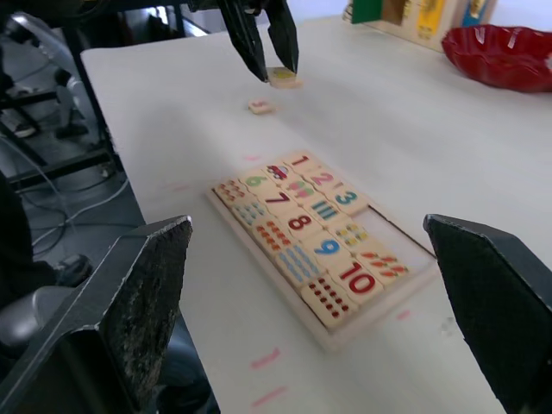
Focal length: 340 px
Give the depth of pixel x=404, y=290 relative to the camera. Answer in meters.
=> 0.247
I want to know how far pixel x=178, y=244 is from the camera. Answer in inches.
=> 3.6
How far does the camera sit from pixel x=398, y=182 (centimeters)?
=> 34.4
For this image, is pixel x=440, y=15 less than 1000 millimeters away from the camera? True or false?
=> True.
